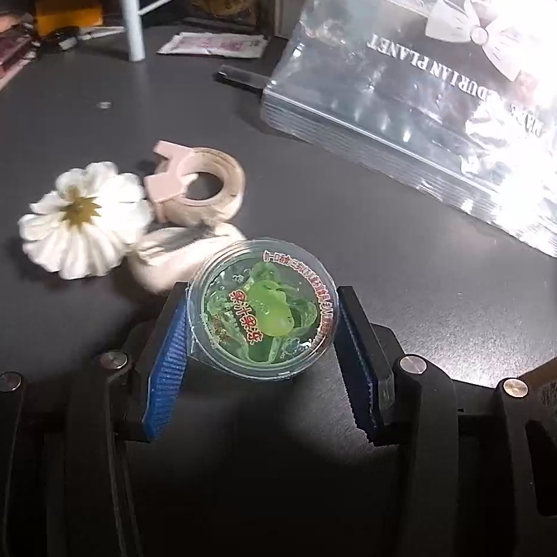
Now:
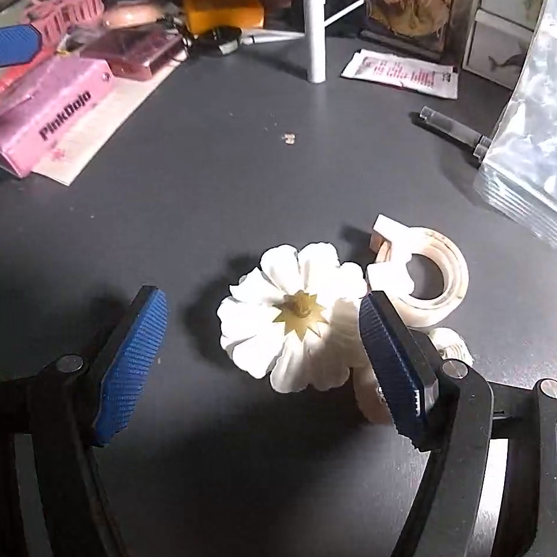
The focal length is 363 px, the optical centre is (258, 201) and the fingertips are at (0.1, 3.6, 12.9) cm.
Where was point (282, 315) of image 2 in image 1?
[66, 215]
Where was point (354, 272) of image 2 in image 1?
[131, 180]
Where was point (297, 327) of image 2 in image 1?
[77, 221]
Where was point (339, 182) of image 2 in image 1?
[142, 131]
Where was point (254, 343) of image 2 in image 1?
[47, 242]
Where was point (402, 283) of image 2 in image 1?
[176, 187]
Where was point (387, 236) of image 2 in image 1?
[165, 154]
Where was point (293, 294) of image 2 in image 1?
[75, 200]
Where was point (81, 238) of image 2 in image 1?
out of view
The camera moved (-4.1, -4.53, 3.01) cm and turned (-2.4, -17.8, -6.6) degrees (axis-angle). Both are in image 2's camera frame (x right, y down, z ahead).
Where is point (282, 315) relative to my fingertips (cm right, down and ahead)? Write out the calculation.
In image 1: (66, 215)
Lens distortion: significant, but it mostly cancels in the depth
With the camera's turn undone = (66, 215) rotated by (2.4, 17.8, 6.6) degrees = (194, 185)
Shift in y = 185 − 315 = -130 px
Pixels from centre = 185 − 201 = -16 px
Depth = (focal length × move down − pixels from centre × move ahead) / shift = (363 × (-4.53) − (-16) × 3.01) / (-130) = (-1644.39 − (-48.16)) / (-130) = -1596.23 / (-130) = 12.3 cm
Right of the camera ≈ 0.8 cm
Down from the camera ≈ 4.0 cm
From the fingertips = (right, down, depth) − fingertips = (0.8, 4.0, 12.3) − (0.1, 3.6, 12.9) = (0.7, 0.4, -0.6) cm
Would closing now pinch that exact spot? yes
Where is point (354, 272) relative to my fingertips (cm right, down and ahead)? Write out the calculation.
In image 1: (131, 180)
Lens distortion: small
With the camera's turn undone = (131, 180) rotated by (2.4, 17.8, 6.6) degrees = (252, 159)
Shift in y = 159 − 272 = -113 px
Pixels from centre = 159 − 201 = -42 px
Depth = (focal length × move down − pixels from centre × move ahead) / shift = (363 × (-4.53) − (-42) × 3.01) / (-113) = (-1644.39 − (-126.42)) / (-113) = -1517.97 / (-113) = 13.4 cm
Right of the camera ≈ 3.7 cm
Down from the camera ≈ 2.7 cm
From the fingertips = (right, down, depth) − fingertips = (3.7, 2.7, 13.4) − (0.1, 3.6, 12.9) = (3.6, -0.9, 0.5) cm
Would closing now pinch that exact spot? maybe
